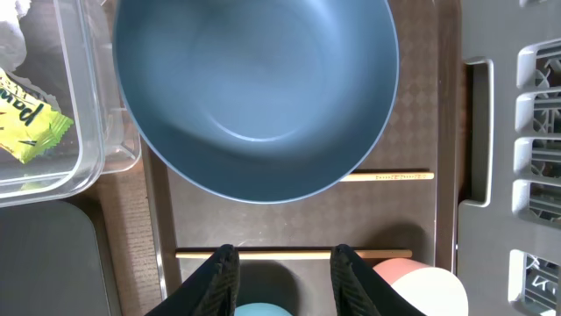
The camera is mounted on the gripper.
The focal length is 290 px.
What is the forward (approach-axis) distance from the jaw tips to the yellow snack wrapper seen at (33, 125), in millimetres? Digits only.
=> 93
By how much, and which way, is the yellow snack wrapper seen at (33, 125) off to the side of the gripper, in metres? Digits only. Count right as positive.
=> -0.152
